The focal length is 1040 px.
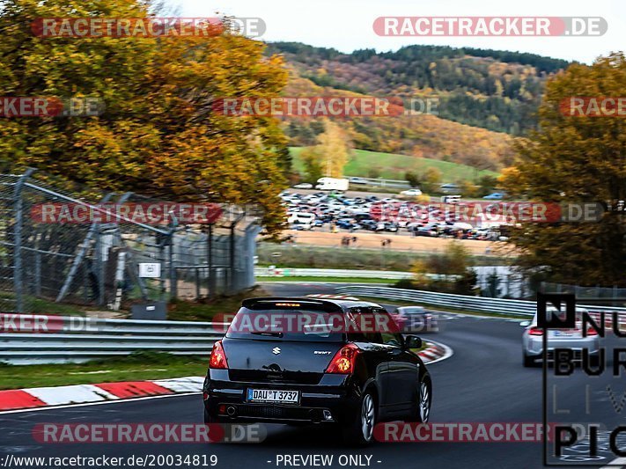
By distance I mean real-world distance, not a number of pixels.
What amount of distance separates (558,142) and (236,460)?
49.3 m

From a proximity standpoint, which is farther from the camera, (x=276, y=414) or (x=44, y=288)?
(x=44, y=288)

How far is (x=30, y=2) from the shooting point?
24901 millimetres

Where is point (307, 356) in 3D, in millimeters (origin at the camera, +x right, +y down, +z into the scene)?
(-51, 1181, 10009)

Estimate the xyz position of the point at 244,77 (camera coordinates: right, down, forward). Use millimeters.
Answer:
(-1958, -4469, 29601)

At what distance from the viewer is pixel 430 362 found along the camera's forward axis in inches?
1022

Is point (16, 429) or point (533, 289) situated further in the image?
point (533, 289)

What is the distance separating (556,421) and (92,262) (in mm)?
10035

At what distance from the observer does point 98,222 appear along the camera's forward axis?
2023cm

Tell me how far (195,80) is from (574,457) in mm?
20400

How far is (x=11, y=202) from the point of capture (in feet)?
59.9

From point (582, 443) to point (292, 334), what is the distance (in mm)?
3414

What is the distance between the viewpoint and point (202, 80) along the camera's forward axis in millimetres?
28550

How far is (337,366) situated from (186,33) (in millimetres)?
20755

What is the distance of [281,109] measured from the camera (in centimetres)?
2923

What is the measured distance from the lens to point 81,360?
18.9 metres

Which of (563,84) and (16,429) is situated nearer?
(16,429)

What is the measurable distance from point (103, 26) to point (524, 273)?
37.4 m

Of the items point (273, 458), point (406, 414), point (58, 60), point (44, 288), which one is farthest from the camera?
point (58, 60)

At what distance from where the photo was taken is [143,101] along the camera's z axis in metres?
27.6

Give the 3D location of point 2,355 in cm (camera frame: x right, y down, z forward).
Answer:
(-514, 201, 1721)

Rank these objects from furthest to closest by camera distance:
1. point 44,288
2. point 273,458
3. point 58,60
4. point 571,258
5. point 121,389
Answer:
point 571,258
point 58,60
point 44,288
point 121,389
point 273,458

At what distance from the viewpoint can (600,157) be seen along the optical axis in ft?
182
